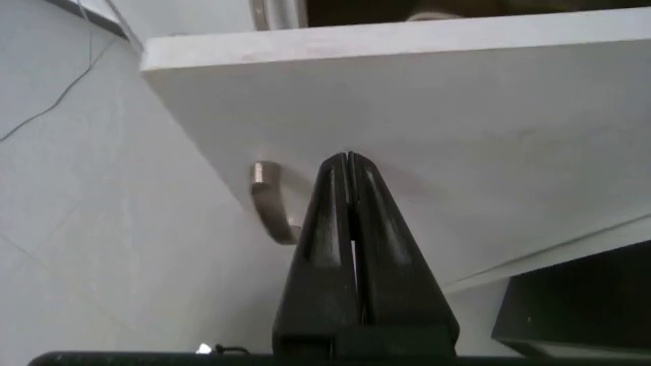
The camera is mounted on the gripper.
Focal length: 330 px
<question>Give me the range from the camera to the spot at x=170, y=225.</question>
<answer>About 95.6 cm.</answer>
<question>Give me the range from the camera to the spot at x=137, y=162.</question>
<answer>About 105.4 cm.</answer>
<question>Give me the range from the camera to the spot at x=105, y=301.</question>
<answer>About 89.7 cm.</answer>
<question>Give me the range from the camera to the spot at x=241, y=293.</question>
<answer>About 86.5 cm.</answer>
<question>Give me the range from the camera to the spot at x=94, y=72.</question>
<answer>About 123.7 cm.</answer>
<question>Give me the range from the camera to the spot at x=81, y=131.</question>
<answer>About 113.1 cm.</answer>
